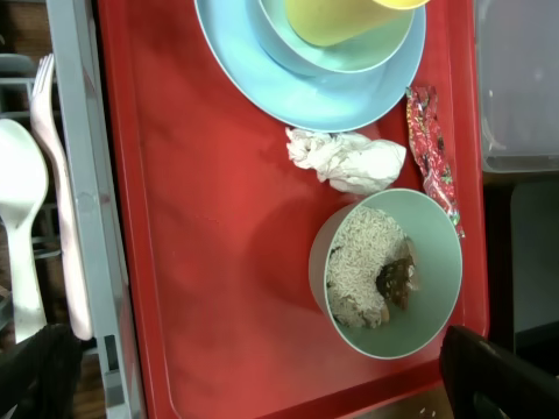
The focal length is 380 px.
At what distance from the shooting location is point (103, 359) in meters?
0.147

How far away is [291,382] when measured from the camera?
0.287 meters

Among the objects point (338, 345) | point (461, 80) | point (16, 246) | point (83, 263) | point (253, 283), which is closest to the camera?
point (83, 263)

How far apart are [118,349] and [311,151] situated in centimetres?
17.6

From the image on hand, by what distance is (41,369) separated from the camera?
0.255 feet

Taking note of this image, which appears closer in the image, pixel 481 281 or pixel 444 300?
pixel 444 300

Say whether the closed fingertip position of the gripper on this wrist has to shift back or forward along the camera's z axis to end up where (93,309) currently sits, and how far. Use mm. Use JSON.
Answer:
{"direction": "forward", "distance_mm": 48}

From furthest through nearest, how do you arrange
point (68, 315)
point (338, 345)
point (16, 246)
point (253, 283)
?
point (338, 345) → point (253, 283) → point (68, 315) → point (16, 246)

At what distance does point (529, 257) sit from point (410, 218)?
0.584 ft

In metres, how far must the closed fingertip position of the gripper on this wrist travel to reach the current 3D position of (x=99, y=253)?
0.082

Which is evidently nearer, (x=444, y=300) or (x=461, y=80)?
(x=444, y=300)

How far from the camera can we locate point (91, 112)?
0.147 m

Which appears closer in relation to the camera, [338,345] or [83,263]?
[83,263]

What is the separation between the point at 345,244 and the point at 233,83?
0.142 meters

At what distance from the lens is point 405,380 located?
0.324m

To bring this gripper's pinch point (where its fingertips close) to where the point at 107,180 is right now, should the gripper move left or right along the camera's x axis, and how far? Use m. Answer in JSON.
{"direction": "left", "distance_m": 0.076}

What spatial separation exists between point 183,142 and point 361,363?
0.736 feet

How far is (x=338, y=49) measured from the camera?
0.278 m

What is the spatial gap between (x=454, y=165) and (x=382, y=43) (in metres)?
0.135

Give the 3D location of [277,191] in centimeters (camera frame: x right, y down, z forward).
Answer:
(-0.2, -1.3, 27.6)

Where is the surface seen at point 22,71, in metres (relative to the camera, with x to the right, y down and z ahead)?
(-0.142, -0.077, 0.201)

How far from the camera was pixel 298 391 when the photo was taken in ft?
0.951

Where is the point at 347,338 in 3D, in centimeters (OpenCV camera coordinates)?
(4.8, 9.1, 26.9)

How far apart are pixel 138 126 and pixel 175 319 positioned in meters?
0.130

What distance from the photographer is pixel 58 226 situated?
21.0 centimetres

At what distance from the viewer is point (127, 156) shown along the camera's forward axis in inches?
8.96

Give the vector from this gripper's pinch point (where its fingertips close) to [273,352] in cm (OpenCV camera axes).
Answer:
(0.1, 7.2, 18.5)
